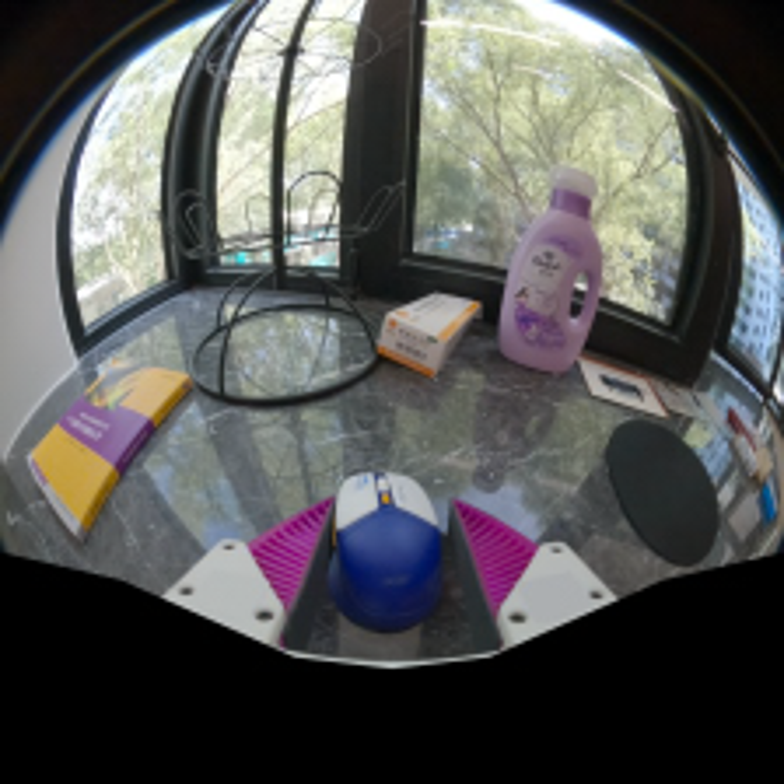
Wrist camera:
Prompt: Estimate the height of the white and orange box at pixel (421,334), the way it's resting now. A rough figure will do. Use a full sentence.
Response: The white and orange box at pixel (421,334) stands 57 mm high.

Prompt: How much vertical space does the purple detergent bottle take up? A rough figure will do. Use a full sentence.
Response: As it sits, the purple detergent bottle is 255 mm tall.

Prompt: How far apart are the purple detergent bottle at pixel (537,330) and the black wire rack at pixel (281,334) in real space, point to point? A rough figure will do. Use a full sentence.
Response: In the real scene, the purple detergent bottle at pixel (537,330) and the black wire rack at pixel (281,334) are separated by 344 mm, point to point.

